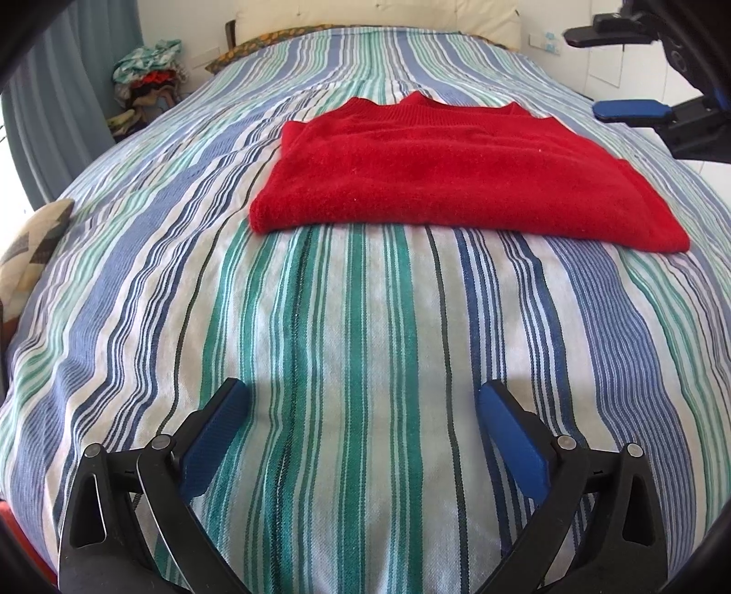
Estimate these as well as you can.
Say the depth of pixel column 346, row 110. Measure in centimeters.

Pixel column 346, row 110 sits about 24.9cm away.

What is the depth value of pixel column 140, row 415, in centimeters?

Approximately 9.0cm.

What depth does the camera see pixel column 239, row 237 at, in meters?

That's 0.148m.

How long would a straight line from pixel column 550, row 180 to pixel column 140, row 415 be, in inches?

Approximately 10.7in.

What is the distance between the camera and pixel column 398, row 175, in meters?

Maybe 0.154m.

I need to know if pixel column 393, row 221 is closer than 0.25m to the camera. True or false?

true

